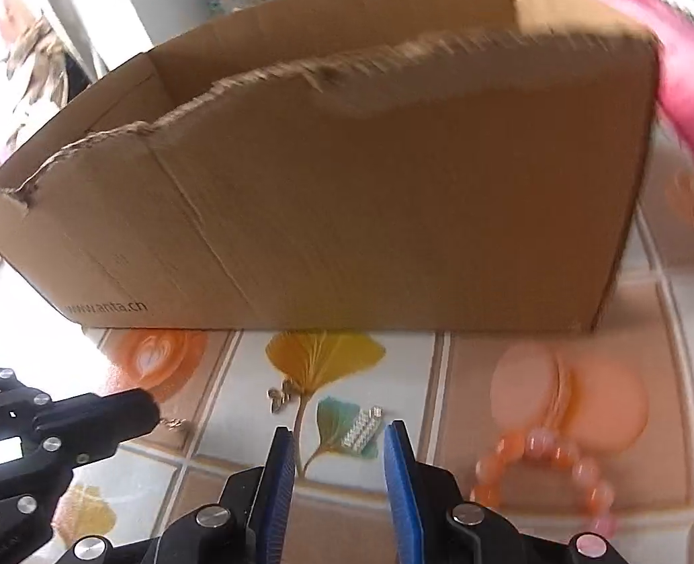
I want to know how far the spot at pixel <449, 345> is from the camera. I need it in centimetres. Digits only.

15.4

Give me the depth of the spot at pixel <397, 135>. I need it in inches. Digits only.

3.8

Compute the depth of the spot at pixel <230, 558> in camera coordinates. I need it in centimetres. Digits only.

6.3

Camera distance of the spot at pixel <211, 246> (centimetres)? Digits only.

14.1

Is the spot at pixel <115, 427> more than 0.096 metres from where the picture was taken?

yep

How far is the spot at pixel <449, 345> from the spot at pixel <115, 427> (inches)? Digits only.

5.2

